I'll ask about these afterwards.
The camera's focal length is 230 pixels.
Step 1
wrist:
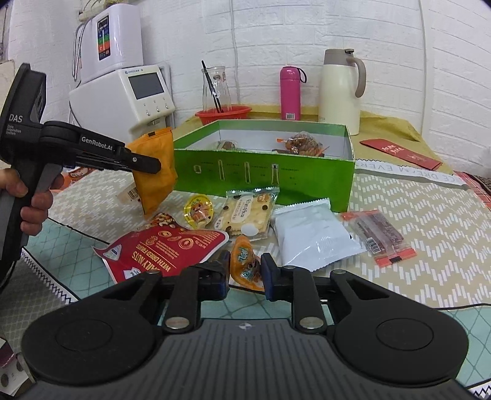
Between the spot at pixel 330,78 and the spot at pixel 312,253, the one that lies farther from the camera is the spot at pixel 330,78.
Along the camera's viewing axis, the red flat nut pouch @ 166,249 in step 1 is 8.2 inches out.
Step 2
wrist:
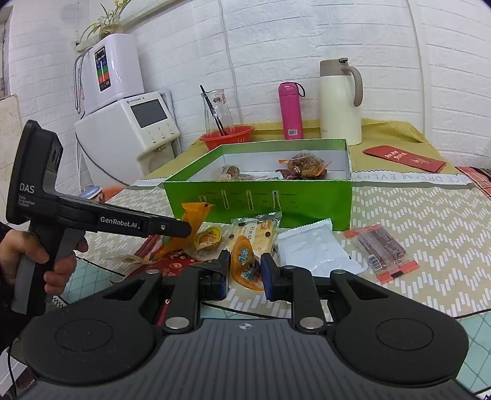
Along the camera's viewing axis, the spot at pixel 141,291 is 2.7 inches out.
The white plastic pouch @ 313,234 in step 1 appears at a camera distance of 7.9 inches.
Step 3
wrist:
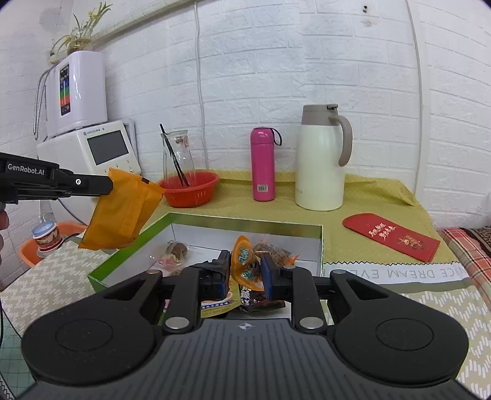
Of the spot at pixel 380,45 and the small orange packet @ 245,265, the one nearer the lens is the small orange packet @ 245,265.
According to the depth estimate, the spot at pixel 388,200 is 22.1 inches from the camera.
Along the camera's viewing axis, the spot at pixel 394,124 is 20.6 inches out.
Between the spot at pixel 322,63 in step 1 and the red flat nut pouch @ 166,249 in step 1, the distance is 28.4 inches.
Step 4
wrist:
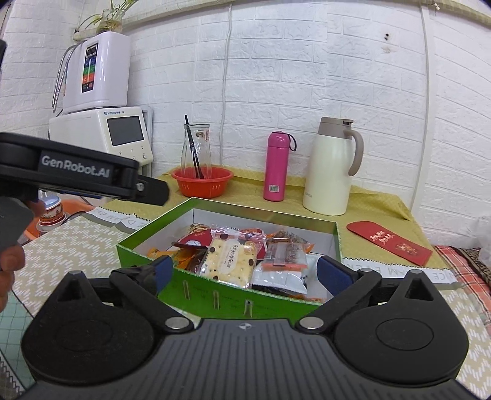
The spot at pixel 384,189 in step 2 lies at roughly 13.5 inches from the camera.
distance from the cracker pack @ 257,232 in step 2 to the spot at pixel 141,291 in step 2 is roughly 8.2 inches
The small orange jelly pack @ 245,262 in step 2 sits 5.3 inches from the camera.
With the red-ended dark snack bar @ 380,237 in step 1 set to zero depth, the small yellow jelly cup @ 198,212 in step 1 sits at 2.0 inches.
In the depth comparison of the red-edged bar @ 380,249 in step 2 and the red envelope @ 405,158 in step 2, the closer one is the red-edged bar.
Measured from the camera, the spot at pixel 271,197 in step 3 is 24.8 inches away.
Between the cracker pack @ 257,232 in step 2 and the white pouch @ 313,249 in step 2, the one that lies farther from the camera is the cracker pack.
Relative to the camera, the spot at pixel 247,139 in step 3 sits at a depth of 26.2 inches.
